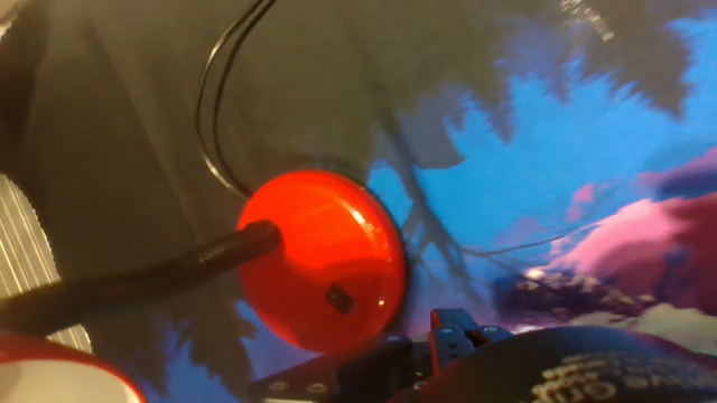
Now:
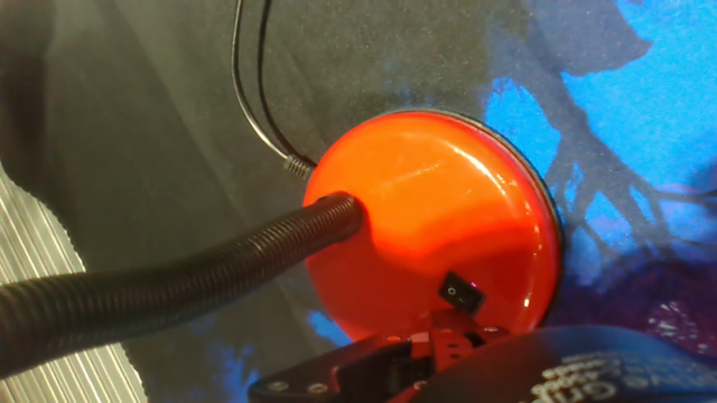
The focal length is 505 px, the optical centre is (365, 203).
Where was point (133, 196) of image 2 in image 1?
[100, 193]
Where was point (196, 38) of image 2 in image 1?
[168, 83]
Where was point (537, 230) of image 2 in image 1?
[390, 261]
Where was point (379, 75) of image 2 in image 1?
[302, 140]
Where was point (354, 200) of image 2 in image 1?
[274, 227]
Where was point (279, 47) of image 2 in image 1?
[232, 105]
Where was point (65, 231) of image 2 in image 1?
[33, 210]
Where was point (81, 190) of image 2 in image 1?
[52, 181]
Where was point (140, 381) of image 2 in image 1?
[89, 341]
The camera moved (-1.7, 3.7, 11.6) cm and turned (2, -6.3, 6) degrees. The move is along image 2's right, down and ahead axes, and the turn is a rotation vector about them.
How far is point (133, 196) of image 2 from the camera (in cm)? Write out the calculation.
Same point in image 1: (100, 193)
Lens distortion: small
Without the rotation = (100, 193) rotated by (-2, 6.3, -6) degrees = (168, 234)
Shift in y = 234 - 196 = 38 px
Pixels from centre = 234 - 203 = 31 px
Depth = (focal length · move down - pixels from centre · move ahead) / shift = (505 · 3.7 - 31 · 11.6) / 38 = (1868.5 - 359.6) / 38 = 1508.9 / 38 = 39.7 cm
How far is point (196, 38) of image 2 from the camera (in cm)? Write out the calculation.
Same point in image 1: (168, 83)
Lens distortion: small
Without the rotation = (168, 83) rotated by (-2, 6.3, -6) degrees = (221, 123)
Shift in y = 123 - 38 = 85 px
Pixels from centre = 123 - 203 = -80 px
Depth = (focal length · move down - pixels from centre · move ahead) / shift = (505 · 3.7 - (-80) · 11.6) / 85 = (1868.5 - (-928)) / 85 = 2796.5 / 85 = 32.9 cm
